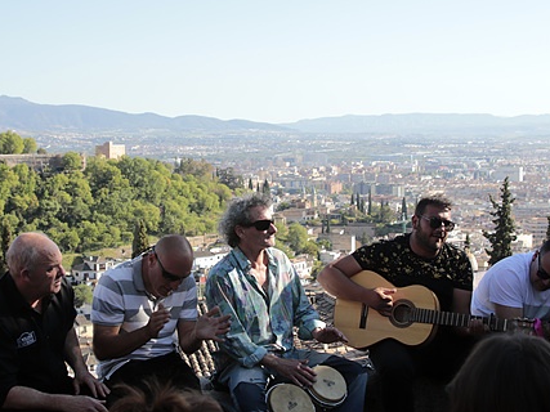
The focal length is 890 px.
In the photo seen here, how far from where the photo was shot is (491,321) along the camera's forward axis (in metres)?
3.97

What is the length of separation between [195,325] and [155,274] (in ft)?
0.90

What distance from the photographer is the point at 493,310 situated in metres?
4.00

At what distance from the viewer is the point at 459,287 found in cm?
415

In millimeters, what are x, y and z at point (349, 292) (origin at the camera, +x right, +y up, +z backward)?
(343, -400, -4107)

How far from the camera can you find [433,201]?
4.19 metres

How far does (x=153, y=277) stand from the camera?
11.7ft

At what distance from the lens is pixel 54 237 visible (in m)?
52.6

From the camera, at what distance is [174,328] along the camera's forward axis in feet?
12.2

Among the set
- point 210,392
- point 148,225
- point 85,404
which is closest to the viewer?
point 85,404

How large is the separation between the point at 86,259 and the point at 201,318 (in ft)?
161

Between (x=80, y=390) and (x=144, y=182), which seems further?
(x=144, y=182)

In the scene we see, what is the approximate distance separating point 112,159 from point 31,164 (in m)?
12.6

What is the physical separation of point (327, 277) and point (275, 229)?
422 millimetres

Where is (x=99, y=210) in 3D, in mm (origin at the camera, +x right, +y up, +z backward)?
(-11975, -309, -60701)

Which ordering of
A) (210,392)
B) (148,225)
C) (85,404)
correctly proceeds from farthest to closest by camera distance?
(148,225) > (210,392) > (85,404)

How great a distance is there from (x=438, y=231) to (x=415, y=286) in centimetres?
28

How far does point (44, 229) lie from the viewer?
5634 centimetres

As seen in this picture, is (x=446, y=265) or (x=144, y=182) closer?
(x=446, y=265)

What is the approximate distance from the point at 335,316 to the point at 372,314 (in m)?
0.18

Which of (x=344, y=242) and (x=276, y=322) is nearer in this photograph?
(x=276, y=322)

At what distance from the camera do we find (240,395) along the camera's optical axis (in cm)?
350

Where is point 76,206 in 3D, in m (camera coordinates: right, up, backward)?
(-13.04, -0.04, -58.37)
